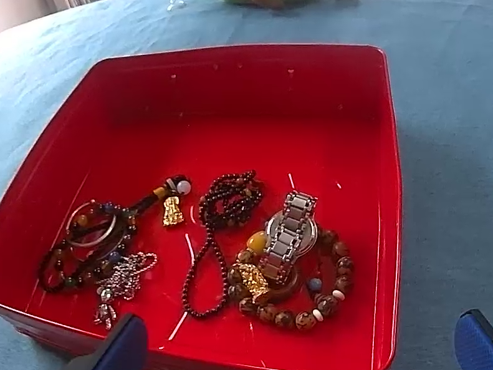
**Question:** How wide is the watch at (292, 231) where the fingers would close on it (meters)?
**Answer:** Something like 0.030 m.

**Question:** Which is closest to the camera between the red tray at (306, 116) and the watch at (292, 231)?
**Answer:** I'd say the watch.

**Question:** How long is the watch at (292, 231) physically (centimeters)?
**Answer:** Probably 5.4 cm.

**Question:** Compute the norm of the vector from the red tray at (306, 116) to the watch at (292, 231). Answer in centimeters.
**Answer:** Around 13.1 cm.

